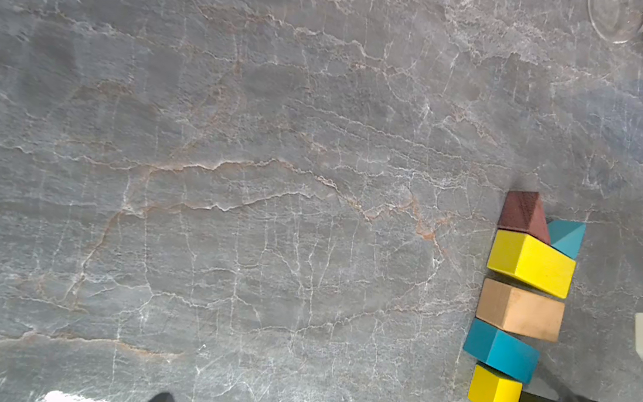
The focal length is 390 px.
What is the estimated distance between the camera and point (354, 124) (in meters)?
0.247

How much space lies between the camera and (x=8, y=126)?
0.190m

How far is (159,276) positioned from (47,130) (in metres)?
0.081

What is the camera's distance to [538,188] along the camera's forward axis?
1.010 ft

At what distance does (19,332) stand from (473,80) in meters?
0.297

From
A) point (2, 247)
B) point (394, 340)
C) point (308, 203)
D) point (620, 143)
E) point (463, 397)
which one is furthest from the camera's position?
point (620, 143)

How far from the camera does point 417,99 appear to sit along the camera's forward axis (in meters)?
0.263

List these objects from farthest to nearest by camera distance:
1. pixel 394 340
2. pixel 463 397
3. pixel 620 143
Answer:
1. pixel 620 143
2. pixel 463 397
3. pixel 394 340

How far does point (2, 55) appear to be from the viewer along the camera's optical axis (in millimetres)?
188

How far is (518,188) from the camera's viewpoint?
30.0cm

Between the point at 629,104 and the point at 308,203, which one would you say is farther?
the point at 629,104

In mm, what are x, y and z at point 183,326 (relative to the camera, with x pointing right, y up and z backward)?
(-72, -62, -219)

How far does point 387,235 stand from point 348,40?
12.0cm

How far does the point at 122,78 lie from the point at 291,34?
9.1 centimetres

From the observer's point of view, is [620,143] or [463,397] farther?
[620,143]

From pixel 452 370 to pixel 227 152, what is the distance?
216 mm

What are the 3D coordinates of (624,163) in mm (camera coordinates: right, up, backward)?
(291, 34, -347)

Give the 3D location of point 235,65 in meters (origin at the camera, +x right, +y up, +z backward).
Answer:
(-0.045, 0.070, -0.221)

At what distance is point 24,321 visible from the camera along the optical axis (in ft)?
0.642

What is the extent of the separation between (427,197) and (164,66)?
0.176 meters

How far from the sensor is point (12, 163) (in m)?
0.191

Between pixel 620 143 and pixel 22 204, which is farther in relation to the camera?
pixel 620 143

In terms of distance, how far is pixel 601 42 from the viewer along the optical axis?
327mm
